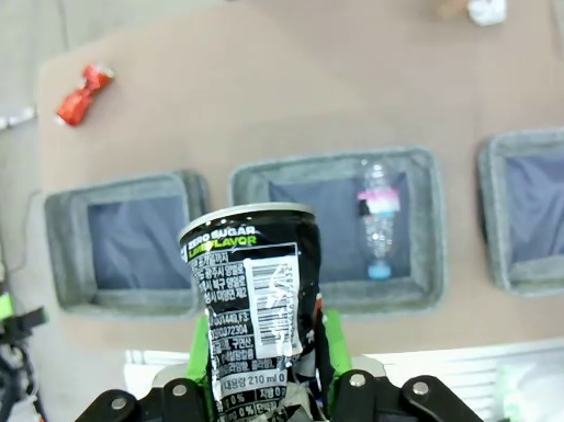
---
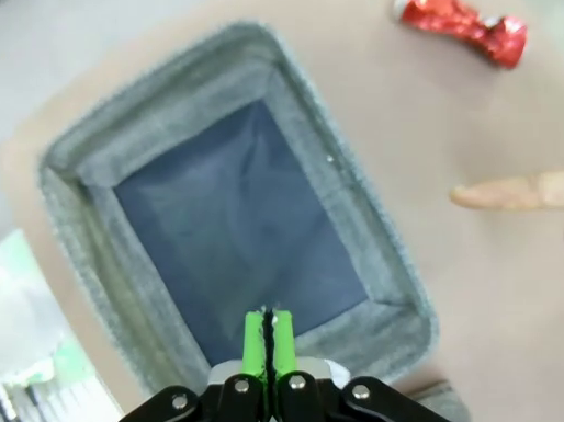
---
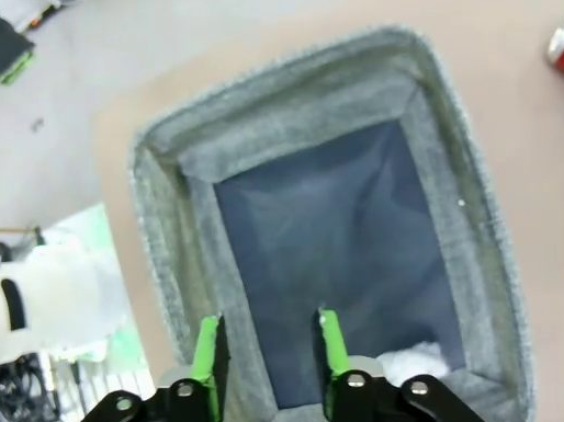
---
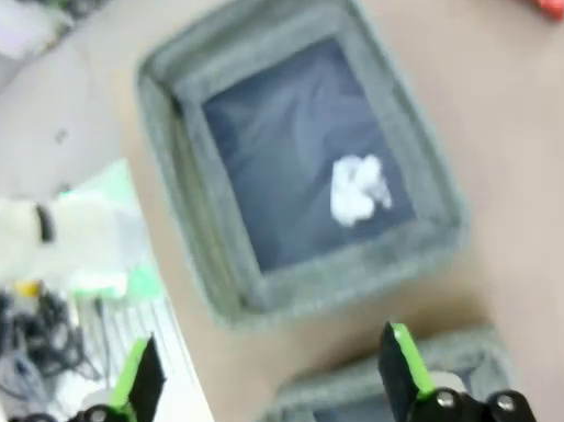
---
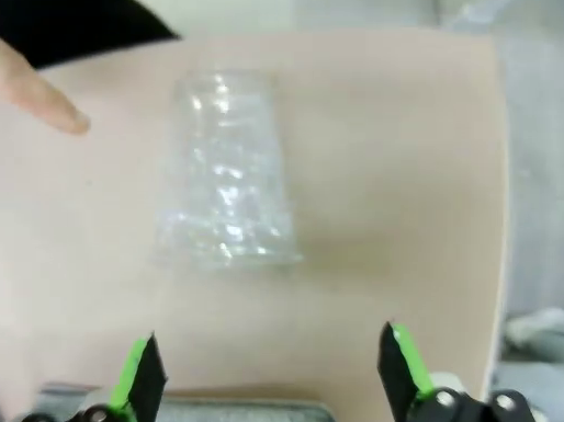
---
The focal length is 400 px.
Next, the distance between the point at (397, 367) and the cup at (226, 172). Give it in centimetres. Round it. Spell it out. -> Eighteen centimetres.
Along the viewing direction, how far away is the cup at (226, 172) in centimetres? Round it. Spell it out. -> Twenty-seven centimetres.
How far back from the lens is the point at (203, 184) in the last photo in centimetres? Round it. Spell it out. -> Twenty-seven centimetres.
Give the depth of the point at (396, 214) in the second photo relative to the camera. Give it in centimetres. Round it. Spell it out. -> Thirty-five centimetres.
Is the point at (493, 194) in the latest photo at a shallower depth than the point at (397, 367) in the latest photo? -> No.
